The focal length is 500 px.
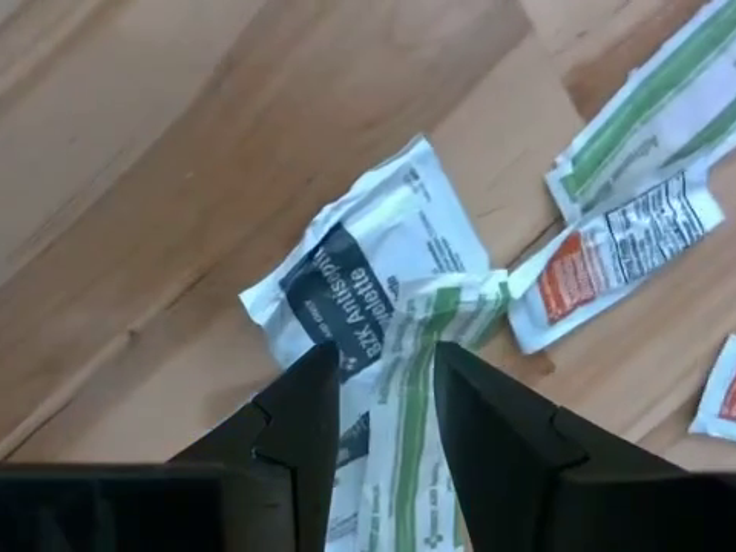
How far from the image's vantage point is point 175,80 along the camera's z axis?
0.09 meters

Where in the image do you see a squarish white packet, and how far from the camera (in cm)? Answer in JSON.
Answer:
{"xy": [367, 276], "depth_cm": 10.8}

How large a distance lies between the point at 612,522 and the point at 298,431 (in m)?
0.04

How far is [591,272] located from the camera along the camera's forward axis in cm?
12.9

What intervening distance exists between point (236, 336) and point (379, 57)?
65 millimetres

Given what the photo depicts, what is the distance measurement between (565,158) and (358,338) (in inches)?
2.50

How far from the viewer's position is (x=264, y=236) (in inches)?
4.03

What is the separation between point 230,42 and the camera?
9.0 cm

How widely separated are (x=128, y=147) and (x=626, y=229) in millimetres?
116

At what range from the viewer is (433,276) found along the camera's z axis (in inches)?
4.44

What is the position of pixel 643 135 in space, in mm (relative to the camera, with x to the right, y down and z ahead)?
(66, -33, 122)

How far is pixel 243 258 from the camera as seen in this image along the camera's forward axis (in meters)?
0.10

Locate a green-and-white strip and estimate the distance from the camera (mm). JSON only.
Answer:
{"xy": [405, 382], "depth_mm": 118}

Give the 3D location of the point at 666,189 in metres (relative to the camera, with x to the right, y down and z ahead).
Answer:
(0.075, -0.022, 0.128)

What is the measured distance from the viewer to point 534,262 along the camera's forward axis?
12.3 centimetres

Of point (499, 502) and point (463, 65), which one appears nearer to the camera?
point (499, 502)

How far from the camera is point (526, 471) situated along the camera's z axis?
61 mm

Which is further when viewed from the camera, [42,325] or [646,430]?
[646,430]
